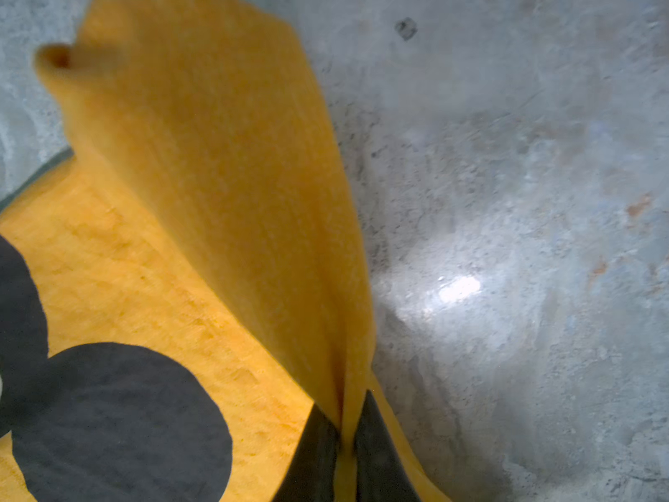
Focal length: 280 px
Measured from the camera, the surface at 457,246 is 124 mm away.
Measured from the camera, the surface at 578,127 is 107 mm away.
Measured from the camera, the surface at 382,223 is 124 mm away.
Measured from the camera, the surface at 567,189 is 114 mm away.
